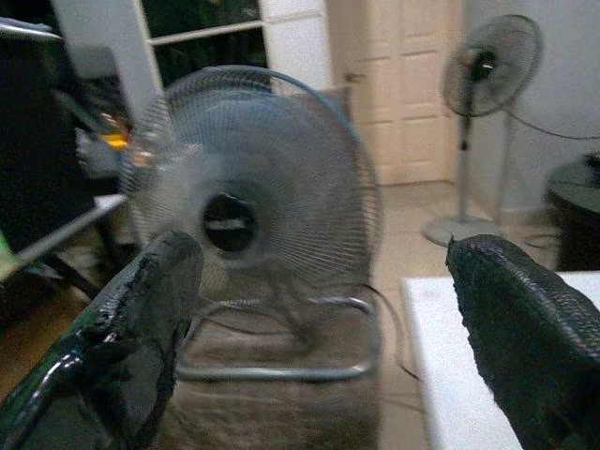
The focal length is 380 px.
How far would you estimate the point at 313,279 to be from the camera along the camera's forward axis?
0.563 metres

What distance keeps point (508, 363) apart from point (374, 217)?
1.482 ft

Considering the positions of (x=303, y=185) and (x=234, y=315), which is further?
(x=234, y=315)

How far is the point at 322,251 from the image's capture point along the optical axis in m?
0.540

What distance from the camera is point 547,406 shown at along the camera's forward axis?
2.59 inches

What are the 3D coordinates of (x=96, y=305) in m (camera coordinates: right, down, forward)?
(-0.036, 0.014, 0.067)

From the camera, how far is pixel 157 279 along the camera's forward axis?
0.072 m

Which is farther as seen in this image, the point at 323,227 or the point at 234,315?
the point at 234,315

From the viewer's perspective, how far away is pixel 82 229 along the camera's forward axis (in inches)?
28.75

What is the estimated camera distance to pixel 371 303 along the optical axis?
0.752 m

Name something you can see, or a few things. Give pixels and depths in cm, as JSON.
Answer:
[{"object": "fan", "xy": [252, 187], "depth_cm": 52.5}]

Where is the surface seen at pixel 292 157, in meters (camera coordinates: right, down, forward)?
(-0.010, -0.088, 0.511)

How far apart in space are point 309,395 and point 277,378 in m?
0.061

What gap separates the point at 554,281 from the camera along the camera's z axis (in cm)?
7.1

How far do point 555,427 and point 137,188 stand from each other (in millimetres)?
613

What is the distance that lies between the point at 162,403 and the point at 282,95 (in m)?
0.471

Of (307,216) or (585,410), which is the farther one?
(307,216)

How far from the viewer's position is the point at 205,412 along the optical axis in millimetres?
609
